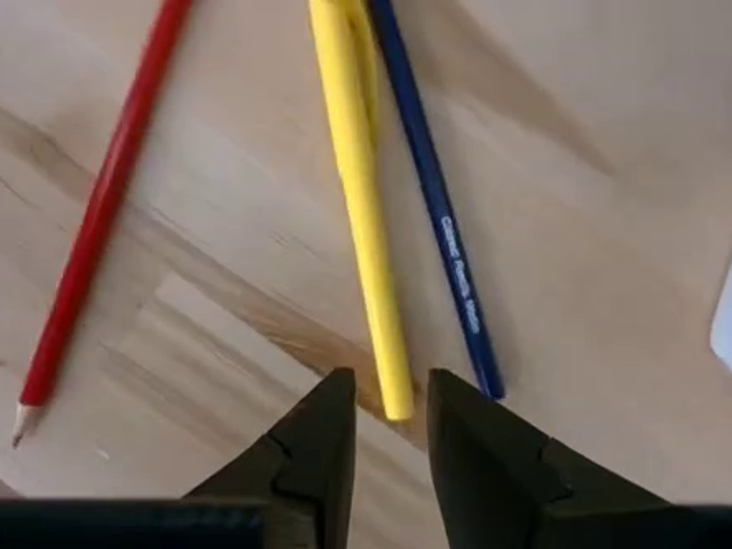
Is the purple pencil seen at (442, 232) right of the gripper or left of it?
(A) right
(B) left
(A) right

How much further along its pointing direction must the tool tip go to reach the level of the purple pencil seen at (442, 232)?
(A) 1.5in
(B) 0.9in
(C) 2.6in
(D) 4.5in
(C) 2.6in

